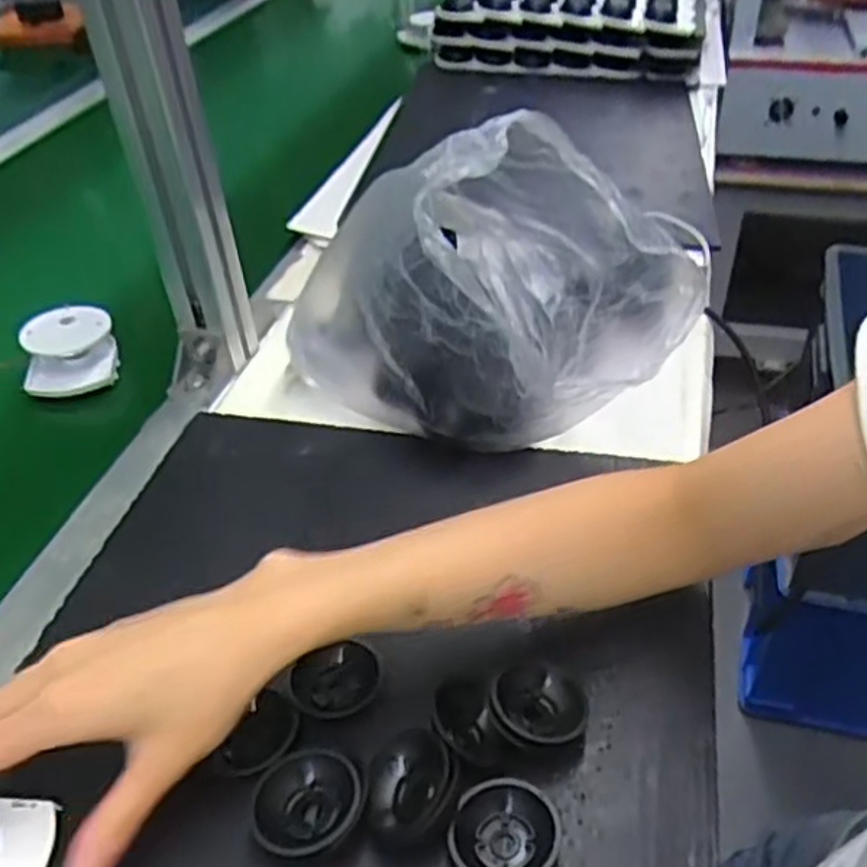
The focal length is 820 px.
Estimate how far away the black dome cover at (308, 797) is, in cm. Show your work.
Opposite edges: (252, 803), (364, 803)
True size ≈ 5.0 cm
Apparent size = 364 - 252 = 112 px
Distance = focal length * true size / apparent size = 820 * 5.0 / 112 = 36.6 cm
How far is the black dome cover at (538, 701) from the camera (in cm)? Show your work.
Opposite edges: (490, 705), (588, 705)
True size ≈ 4.9 cm
Apparent size = 588 - 490 = 98 px
Distance = focal length * true size / apparent size = 820 * 4.9 / 98 = 41.0 cm
